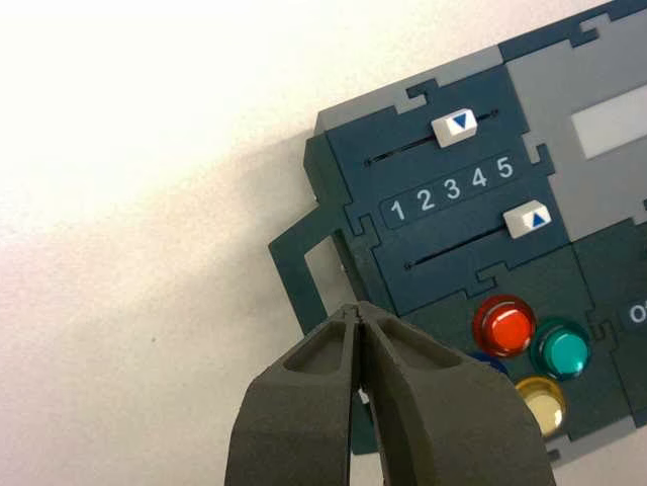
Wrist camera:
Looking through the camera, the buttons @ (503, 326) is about 0.215 metres away.
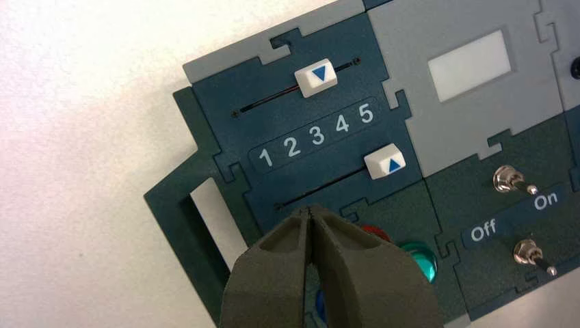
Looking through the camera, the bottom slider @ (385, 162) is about 0.153 metres away.
